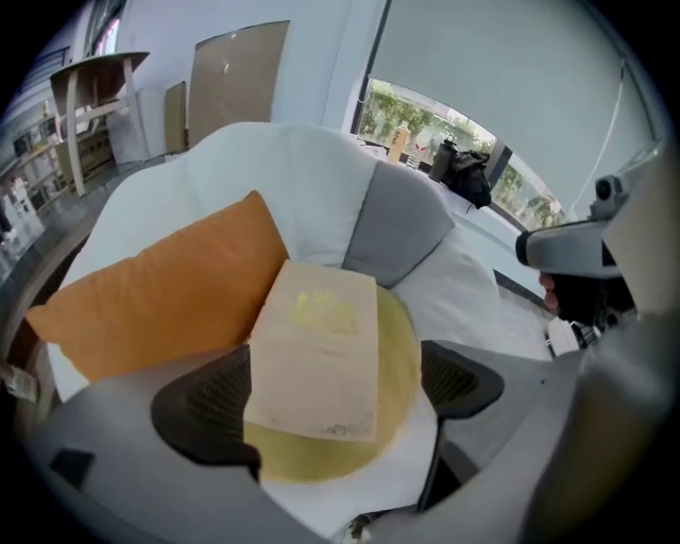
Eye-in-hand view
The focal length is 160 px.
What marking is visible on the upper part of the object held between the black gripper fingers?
There is an irregular yellow marking on its pale surface.
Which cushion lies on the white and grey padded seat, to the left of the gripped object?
The orange cushion.
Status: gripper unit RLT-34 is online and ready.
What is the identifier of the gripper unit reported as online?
RLT-34.
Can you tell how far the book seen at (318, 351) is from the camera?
~16.4 centimetres
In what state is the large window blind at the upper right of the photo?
The blind is mostly lowered, leaving a gap at the bottom.
